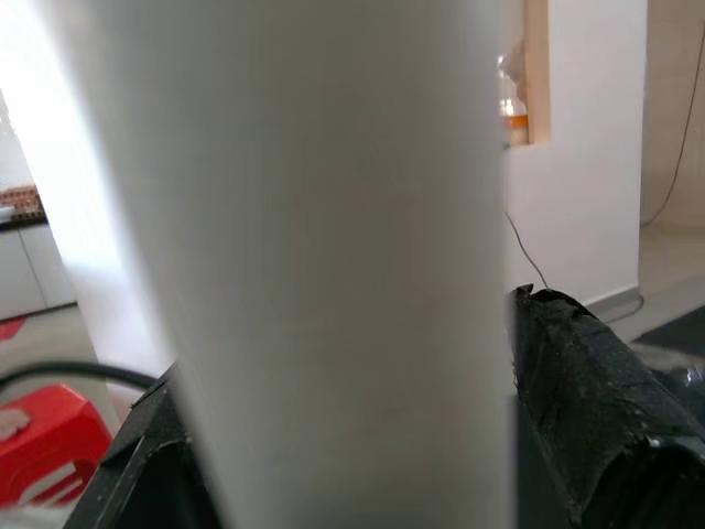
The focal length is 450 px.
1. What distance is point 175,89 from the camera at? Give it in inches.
2.4 in
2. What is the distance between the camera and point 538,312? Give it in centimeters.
8.3 cm
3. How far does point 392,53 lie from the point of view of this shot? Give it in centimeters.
6.1 cm
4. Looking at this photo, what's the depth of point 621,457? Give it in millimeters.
60 mm
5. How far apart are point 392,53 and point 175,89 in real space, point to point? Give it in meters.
0.030 m
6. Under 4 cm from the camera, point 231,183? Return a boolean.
false
